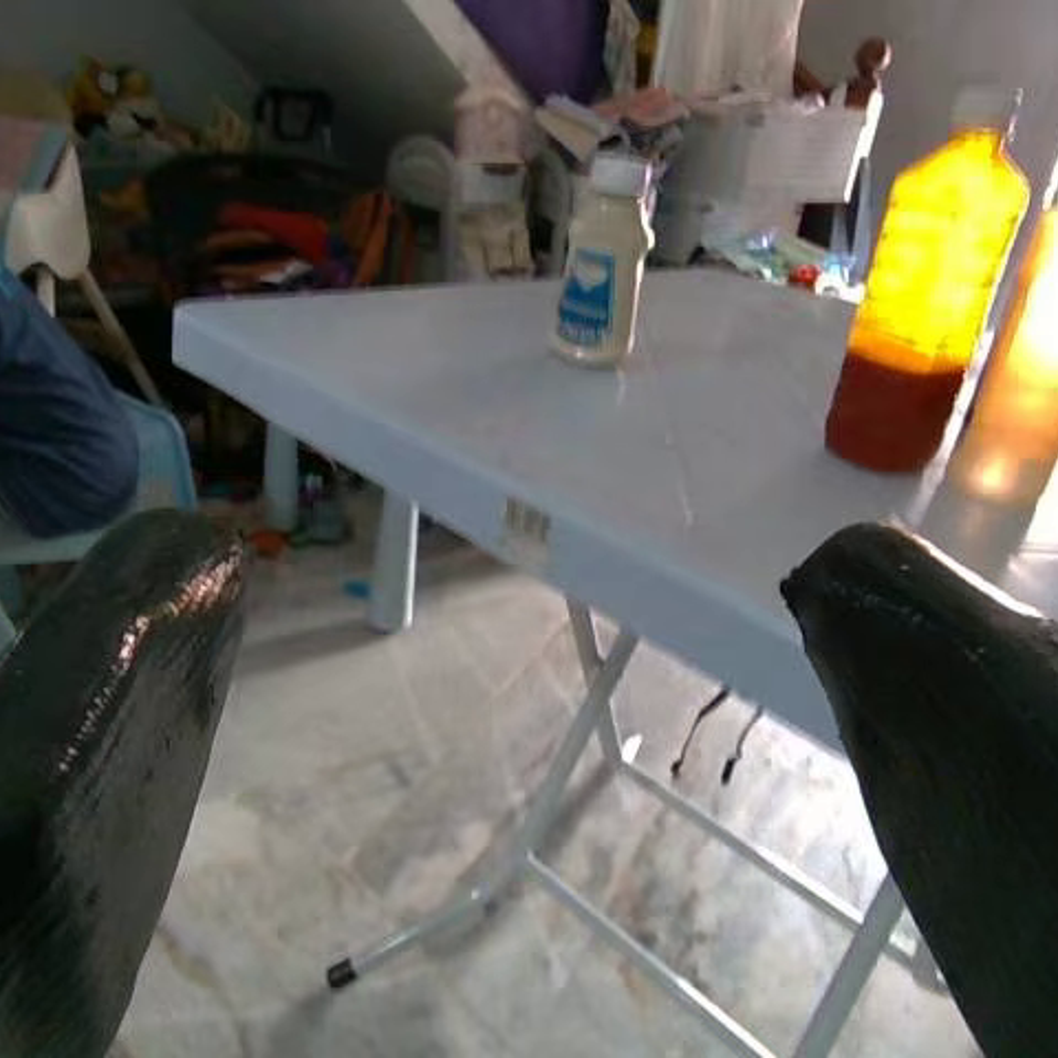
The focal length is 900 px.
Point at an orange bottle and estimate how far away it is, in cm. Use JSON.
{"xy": [922, 276], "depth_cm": 47.4}
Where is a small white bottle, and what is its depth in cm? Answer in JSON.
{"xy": [602, 256], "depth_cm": 61.4}
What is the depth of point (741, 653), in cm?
34.4
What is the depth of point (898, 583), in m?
0.085
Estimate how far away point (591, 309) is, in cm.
63.1
